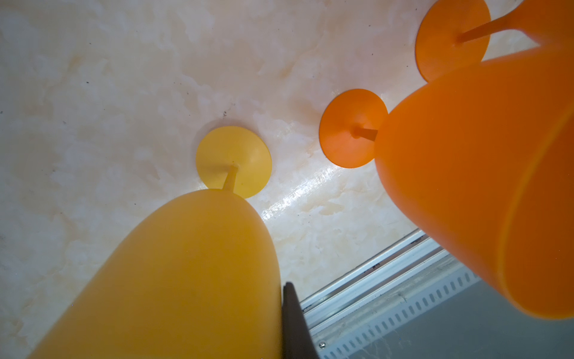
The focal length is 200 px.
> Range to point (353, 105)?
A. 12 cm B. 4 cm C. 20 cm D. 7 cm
C. 20 cm
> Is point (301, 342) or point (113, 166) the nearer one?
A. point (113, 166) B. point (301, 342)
B. point (301, 342)
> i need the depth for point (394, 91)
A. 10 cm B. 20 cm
B. 20 cm
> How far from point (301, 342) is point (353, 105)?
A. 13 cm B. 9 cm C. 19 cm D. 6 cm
C. 19 cm
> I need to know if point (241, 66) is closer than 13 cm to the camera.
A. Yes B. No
B. No
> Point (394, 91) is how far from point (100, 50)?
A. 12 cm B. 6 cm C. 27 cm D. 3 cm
C. 27 cm
